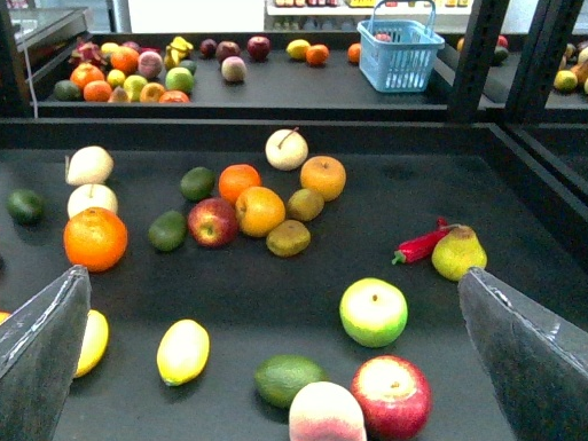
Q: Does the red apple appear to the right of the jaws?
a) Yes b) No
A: a) Yes
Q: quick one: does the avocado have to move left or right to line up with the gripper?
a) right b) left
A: b) left
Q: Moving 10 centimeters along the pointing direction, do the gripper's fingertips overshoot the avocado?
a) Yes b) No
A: b) No
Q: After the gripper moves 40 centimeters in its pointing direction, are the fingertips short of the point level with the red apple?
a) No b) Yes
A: a) No
